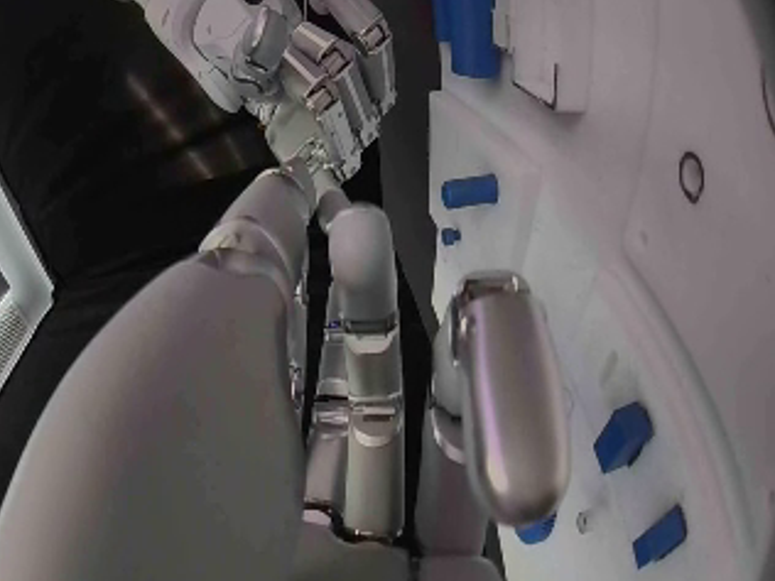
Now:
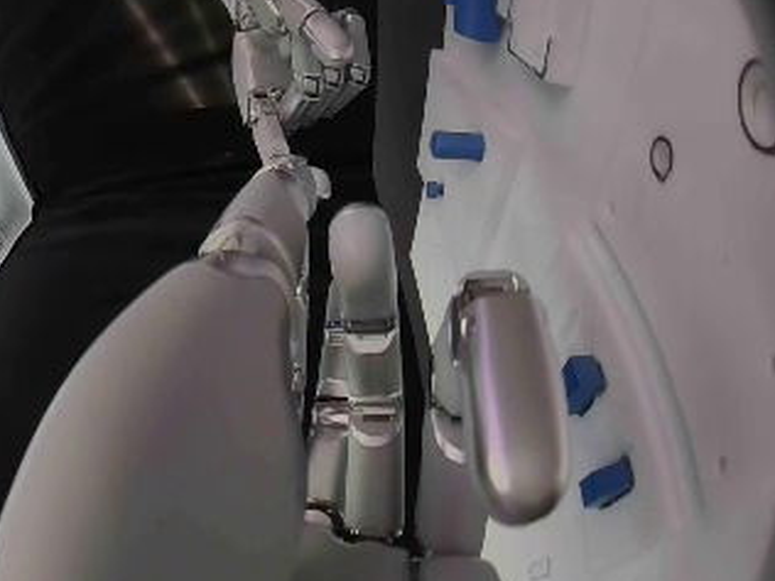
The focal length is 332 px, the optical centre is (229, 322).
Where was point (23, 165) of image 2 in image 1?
[41, 251]
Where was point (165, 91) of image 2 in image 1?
[175, 166]
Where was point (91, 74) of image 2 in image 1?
[102, 159]
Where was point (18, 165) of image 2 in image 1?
[37, 251]
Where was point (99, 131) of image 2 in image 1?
[113, 213]
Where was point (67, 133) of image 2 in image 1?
[82, 218]
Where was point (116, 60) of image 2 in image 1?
[124, 142]
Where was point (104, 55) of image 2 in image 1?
[112, 139]
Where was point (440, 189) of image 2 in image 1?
[456, 235]
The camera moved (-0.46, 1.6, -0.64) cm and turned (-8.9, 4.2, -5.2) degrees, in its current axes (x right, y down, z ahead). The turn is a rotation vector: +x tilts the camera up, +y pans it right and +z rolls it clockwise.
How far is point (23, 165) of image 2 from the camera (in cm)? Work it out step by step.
Same point in image 1: (41, 251)
Lens distortion: too large to triangulate
Depth by eye ≈ 148.3 cm
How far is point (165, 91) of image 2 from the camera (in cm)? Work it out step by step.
Same point in image 1: (175, 166)
Lens distortion: too large to triangulate
Depth by eye ≈ 116.1 cm
